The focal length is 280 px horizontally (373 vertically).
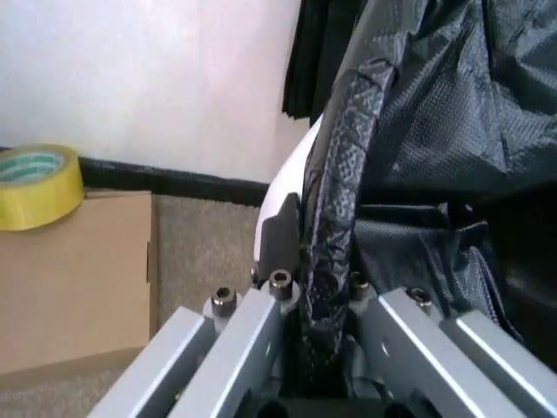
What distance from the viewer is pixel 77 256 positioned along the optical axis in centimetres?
38.7

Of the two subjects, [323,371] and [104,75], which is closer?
[323,371]

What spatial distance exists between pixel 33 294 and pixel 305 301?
42.4 centimetres

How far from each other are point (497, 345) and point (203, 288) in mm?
443

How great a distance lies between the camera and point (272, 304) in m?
0.08

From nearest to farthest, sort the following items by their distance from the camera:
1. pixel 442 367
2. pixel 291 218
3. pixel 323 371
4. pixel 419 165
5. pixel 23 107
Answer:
pixel 442 367 < pixel 323 371 < pixel 291 218 < pixel 419 165 < pixel 23 107

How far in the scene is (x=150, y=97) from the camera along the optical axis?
0.40 meters

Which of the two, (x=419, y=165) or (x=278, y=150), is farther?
(x=278, y=150)

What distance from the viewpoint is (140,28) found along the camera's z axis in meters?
0.34

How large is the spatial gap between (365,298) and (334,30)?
0.26m

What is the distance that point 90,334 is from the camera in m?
0.35

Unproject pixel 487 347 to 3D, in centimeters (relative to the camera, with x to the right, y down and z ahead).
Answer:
(5.2, 2.6, 7.0)

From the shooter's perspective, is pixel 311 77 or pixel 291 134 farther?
pixel 291 134

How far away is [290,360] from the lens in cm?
8.9

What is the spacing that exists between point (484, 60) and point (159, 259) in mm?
468

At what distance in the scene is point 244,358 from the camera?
65 mm

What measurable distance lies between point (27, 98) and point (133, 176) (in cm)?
15.8

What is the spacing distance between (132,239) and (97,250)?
4.6 centimetres

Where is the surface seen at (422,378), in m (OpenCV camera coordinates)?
(0.034, 0.030, 0.066)

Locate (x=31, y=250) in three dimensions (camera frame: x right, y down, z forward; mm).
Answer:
(-334, 40, 376)

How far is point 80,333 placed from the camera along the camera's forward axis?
349 millimetres

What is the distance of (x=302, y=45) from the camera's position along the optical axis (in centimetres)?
30.9

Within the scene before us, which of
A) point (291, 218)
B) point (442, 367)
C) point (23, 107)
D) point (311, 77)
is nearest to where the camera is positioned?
point (442, 367)
